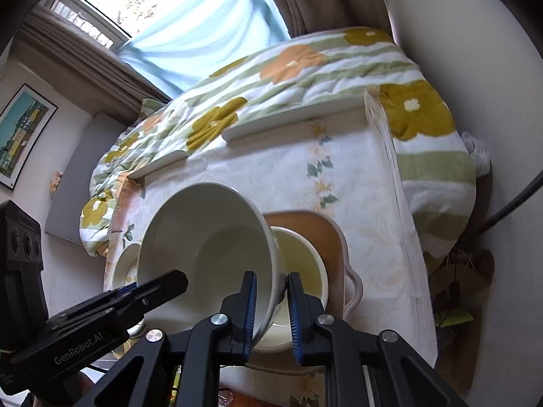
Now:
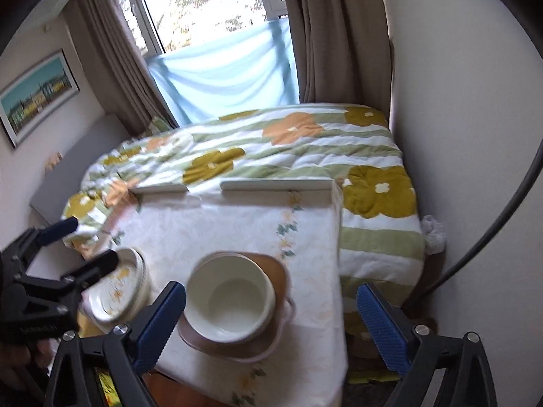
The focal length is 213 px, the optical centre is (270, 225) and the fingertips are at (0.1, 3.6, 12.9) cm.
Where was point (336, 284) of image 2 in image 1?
[408, 234]
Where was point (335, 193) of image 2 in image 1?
[372, 108]
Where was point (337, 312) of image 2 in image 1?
[415, 275]
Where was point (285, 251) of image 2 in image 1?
[324, 197]
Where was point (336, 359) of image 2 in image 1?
[420, 341]
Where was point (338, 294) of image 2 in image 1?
[414, 248]
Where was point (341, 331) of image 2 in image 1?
[425, 302]
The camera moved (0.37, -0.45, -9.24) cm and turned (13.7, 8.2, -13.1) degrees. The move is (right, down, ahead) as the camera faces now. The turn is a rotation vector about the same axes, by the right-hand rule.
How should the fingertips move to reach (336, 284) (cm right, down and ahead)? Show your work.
In image 1: (408, 234)
Lens distortion: too large to triangulate
Estimated depth ~ 24.8 cm
Right of the camera ~ 8.2 cm
Down from the camera ~ 7.4 cm
Offset = (right, down, depth) - fingertips = (8.2, 7.4, 24.8) - (0.1, 3.6, 12.9) = (8.1, 3.8, 11.9) cm
Between the fingers? no
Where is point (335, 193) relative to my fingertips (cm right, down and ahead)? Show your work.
In image 1: (372, 108)
Lens distortion: too large to triangulate
Estimated depth ~ 32.7 cm
Right of the camera ~ 10.3 cm
Down from the camera ~ -5.1 cm
Offset = (right, down, depth) - fingertips = (10.3, -5.1, 32.7) - (0.1, 3.6, 12.9) = (10.2, -8.7, 19.8) cm
Between the fingers? no
